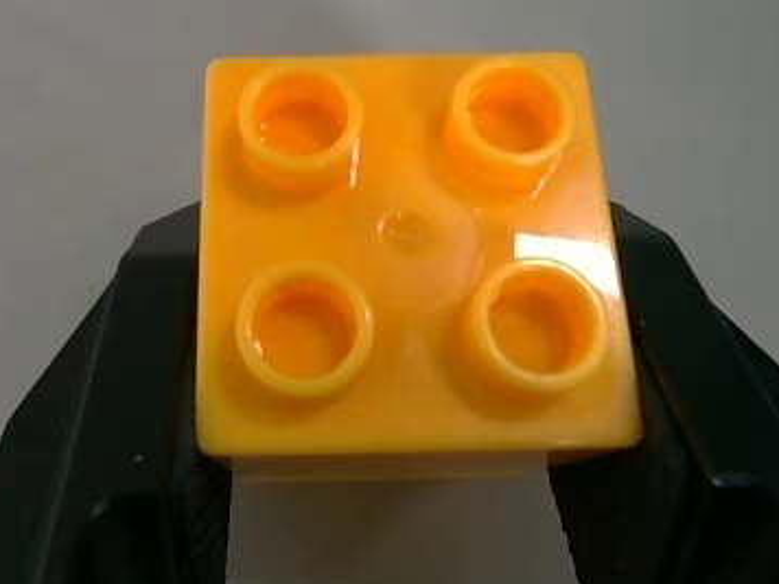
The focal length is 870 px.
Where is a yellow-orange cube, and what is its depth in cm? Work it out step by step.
Location: (414, 313)
Edge pixels: (200, 268), (615, 262)
Size in the image = sqrt((615 - 200)^2 + (268 - 262)^2) = 415 px
Real size ≈ 3.4 cm
Depth = focal length * real size / size in the image = 870 * 3.4 / 415 = 7.1 cm
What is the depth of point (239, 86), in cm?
7.5
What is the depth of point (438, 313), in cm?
6.8
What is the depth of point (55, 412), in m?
0.066
